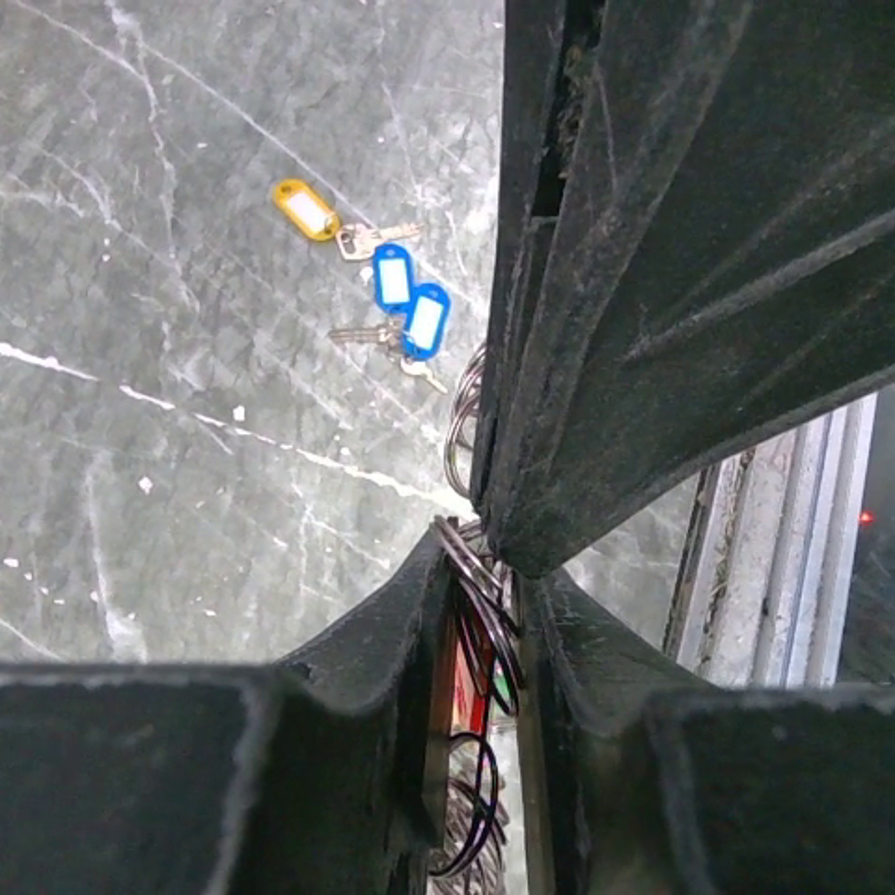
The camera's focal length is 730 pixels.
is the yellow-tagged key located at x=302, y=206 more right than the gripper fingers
No.
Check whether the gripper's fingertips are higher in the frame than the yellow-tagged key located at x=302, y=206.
No.
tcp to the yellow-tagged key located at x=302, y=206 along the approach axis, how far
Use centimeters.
31.1
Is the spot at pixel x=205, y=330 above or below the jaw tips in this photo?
Above.
